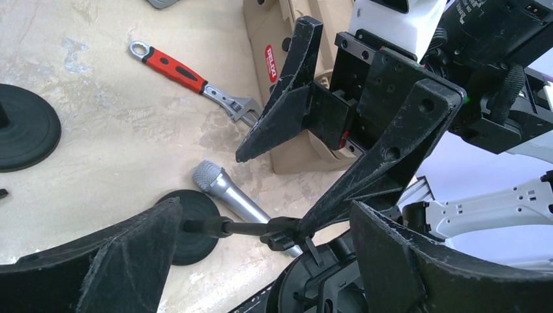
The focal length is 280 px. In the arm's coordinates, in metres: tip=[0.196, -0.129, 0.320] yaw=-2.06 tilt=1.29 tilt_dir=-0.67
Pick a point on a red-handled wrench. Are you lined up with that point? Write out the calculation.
Red-handled wrench: at (242, 107)
Spot straight below the gripper: (151, 248)
Error right in the image ≈ 0.117 m
Error up in the image ≈ 0.262 m
Image right, in the arm's axes = (cos(yaw), sin(yaw)) = (cos(-2.06), sin(-2.06)) = (-0.470, -0.883)
Image up, in the arm's axes = (-sin(yaw), cos(yaw)) = (0.883, -0.470)
Move = error right × image right + error up × image up = 0.117 × (-0.470, -0.883) + 0.262 × (0.883, -0.470) = (0.176, -0.226) m
New position = tip + move = (0.196, -0.129) + (0.176, -0.226) = (0.372, -0.355) m
Distance to move = √(0.176² + (-0.226)²) = 0.286 m
Lined up (within 0.02 m)? 0.286 ≥ 0.02, so no
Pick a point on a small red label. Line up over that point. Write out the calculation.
Small red label: at (269, 59)
Spot straight below the gripper: (151, 248)
Error right in the image ≈ 0.141 m
Error up in the image ≈ 0.352 m
Image right, in the arm's axes = (cos(yaw), sin(yaw)) = (cos(-2.06), sin(-2.06)) = (-0.470, -0.883)
Image up, in the arm's axes = (-sin(yaw), cos(yaw)) = (0.883, -0.470)
Move = error right × image right + error up × image up = 0.141 × (-0.470, -0.883) + 0.352 × (0.883, -0.470) = (0.245, -0.290) m
New position = tip + move = (0.196, -0.129) + (0.245, -0.290) = (0.441, -0.419) m
Distance to move = √(0.245² + (-0.290)²) = 0.380 m
Lined up already (within 0.02 m)? 0.380 ≥ 0.02, so no
